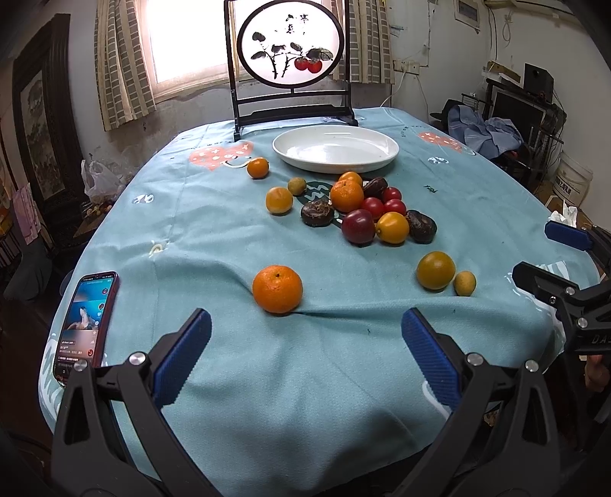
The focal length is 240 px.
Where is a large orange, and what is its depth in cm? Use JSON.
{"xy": [277, 285], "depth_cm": 19.1}
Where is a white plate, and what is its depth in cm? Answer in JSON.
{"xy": [332, 149], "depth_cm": 47.4}
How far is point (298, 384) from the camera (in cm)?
14.5
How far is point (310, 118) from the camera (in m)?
0.718
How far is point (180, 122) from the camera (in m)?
1.065
